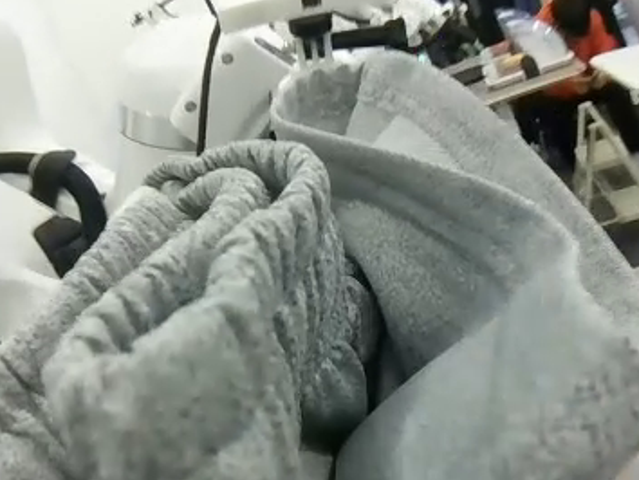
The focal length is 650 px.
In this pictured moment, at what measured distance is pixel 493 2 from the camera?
3581 mm

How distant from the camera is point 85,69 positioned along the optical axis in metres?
4.06

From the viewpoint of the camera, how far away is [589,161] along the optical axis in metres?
2.41

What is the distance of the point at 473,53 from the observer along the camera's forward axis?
2.38 meters

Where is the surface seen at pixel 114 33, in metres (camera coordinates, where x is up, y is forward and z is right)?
(1.360, 3.964, -1.316)

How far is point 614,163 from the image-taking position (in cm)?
239.4

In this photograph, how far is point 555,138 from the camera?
3106 millimetres

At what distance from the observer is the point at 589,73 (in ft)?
9.13

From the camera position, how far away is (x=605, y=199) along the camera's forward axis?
2.53 m

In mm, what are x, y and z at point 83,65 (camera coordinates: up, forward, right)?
(1184, 4060, -1551)

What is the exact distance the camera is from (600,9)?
11.418 feet

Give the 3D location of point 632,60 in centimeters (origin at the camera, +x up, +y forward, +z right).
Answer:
(53.6, 167.7, 88.0)
